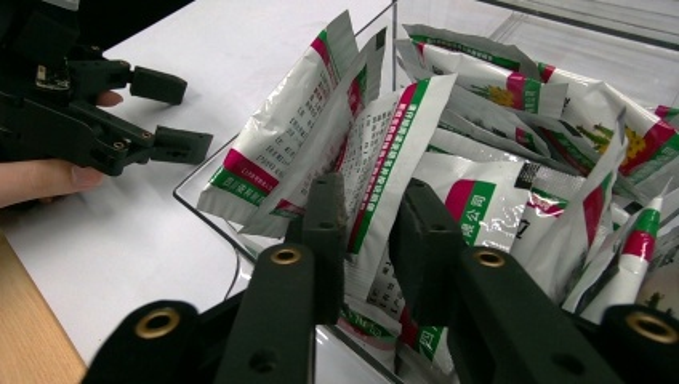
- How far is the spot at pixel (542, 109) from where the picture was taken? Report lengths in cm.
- 15.0 centimetres
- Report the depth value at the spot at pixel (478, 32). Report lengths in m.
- 0.156 metres
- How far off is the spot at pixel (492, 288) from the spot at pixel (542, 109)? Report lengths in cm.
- 12.1 centimetres
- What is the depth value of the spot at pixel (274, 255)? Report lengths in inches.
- 2.8 inches
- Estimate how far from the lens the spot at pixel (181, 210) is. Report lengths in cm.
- 24.0 centimetres
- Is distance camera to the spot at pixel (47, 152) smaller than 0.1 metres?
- no
